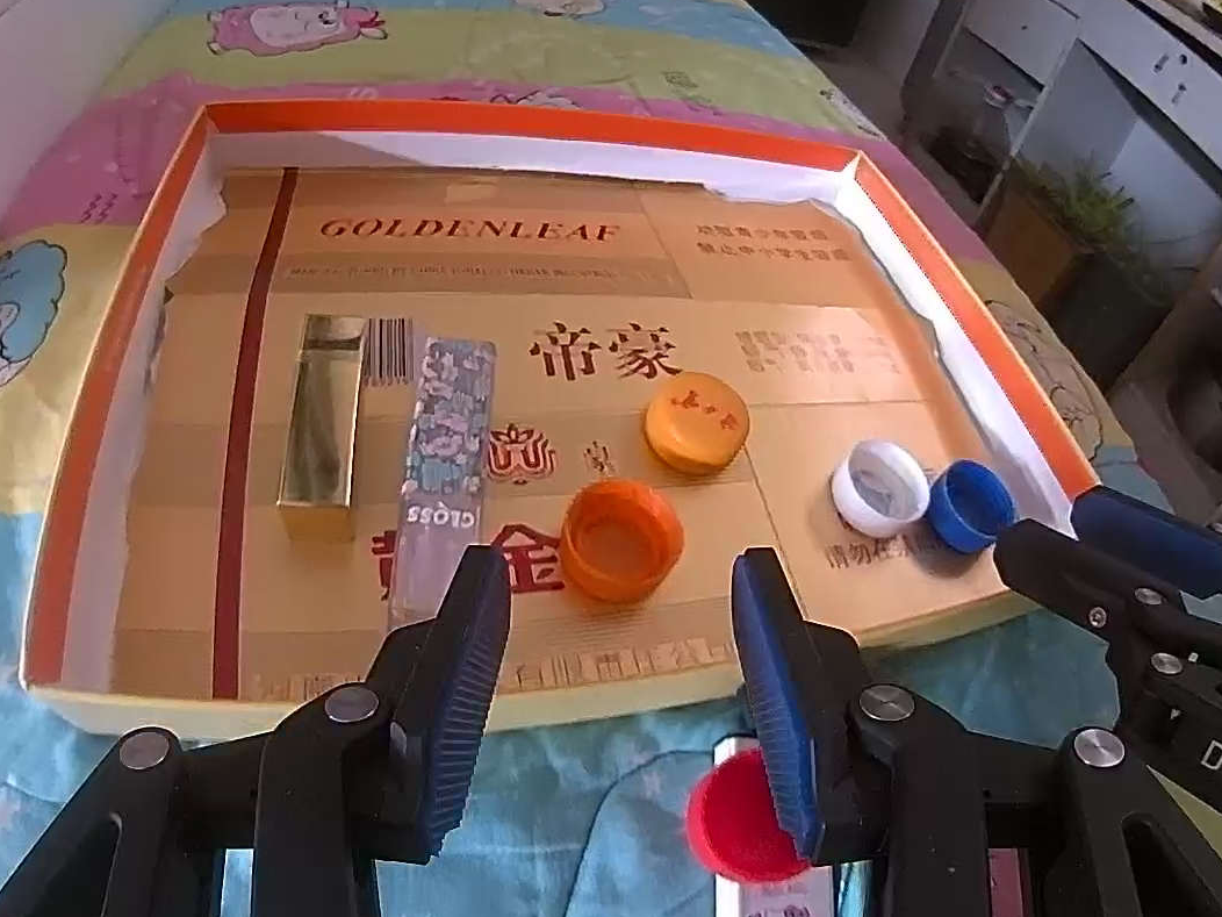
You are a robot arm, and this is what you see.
Question: With only the camera's flash lighting them and equally reflective surfaces, which should I tell someone will look dimmer, the red cap at [732, 830] or the orange cap at [623, 536]?
Answer: The orange cap

Question: If the camera fired its flash, would the orange cap at [623, 536] catch less of that light than the red cap at [732, 830]?
Answer: Yes

